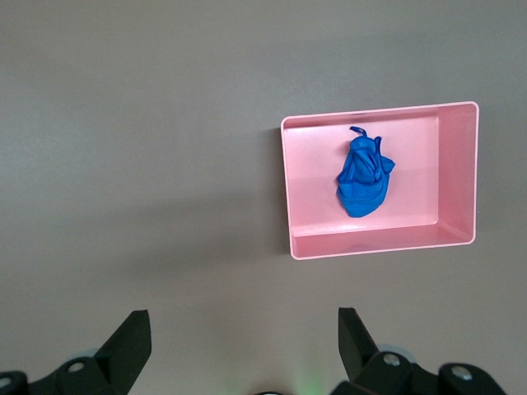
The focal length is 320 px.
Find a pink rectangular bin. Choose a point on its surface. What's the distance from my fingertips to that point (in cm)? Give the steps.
Where the fingertips would meet: pixel (244, 314), depth: about 16.4 cm
Pink rectangular bin: pixel (426, 210), depth: about 64.1 cm
Forward = object depth - fingertip depth = 64.1 - 16.4 = 47.7 cm
Right of the fingertips: about 33.7 cm
Down from the fingertips: about -3.7 cm
Distance = sqrt(forward^2 + right^2 + down^2) = sqrt(47.7^2 + 33.7^2 + (-3.7)^2) = 58.5 cm
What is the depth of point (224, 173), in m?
0.622
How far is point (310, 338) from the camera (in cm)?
69.0
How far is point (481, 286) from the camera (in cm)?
67.3
